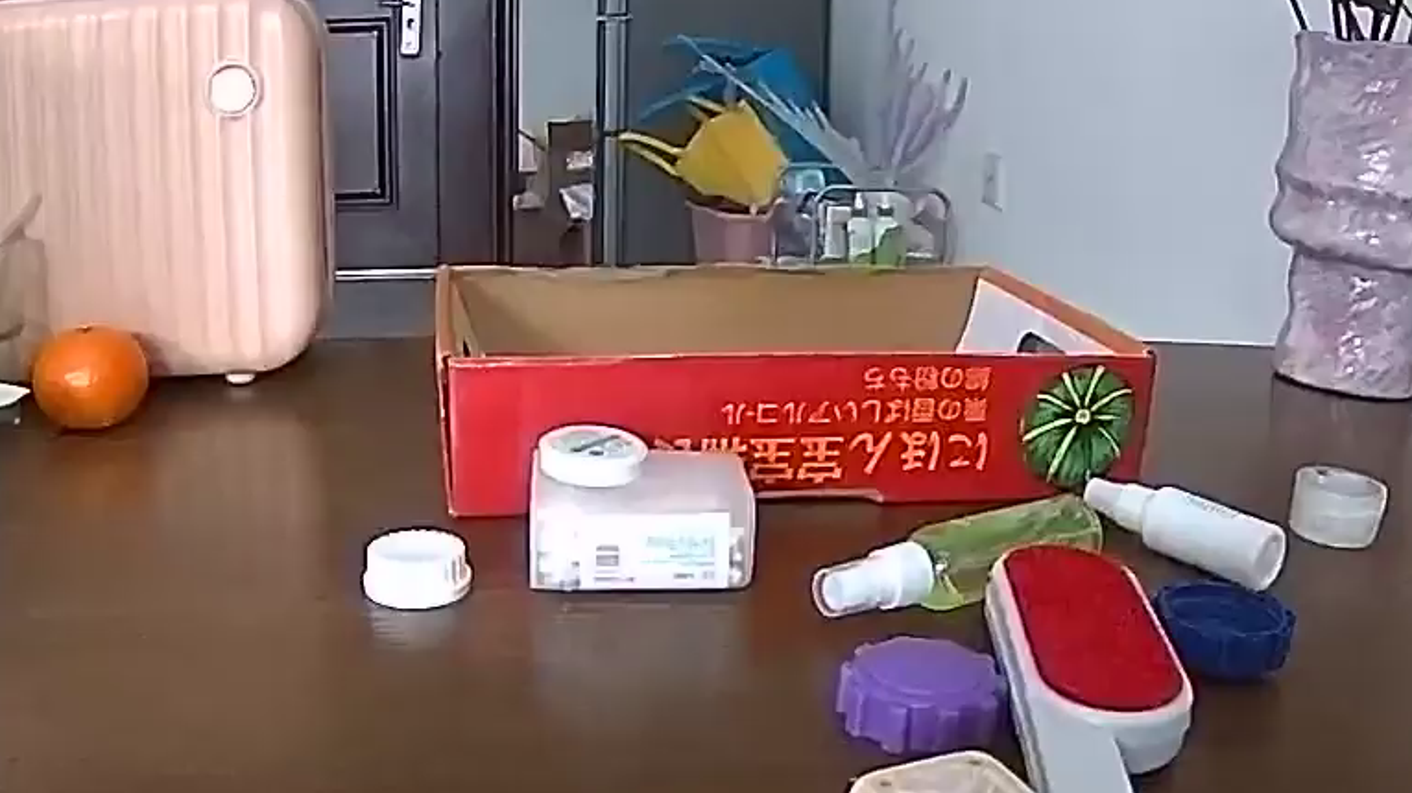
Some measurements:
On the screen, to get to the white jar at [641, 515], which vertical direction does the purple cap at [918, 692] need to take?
up
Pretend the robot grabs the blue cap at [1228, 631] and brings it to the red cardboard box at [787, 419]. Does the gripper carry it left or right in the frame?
left
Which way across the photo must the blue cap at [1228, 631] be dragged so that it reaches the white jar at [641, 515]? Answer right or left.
left
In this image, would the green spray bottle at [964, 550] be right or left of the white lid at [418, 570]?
right
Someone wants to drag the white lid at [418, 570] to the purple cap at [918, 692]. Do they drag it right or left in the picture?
right
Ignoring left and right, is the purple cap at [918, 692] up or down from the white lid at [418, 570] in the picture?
down
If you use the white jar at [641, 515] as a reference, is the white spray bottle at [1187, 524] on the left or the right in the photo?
right
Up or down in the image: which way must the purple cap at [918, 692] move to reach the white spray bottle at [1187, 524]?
up
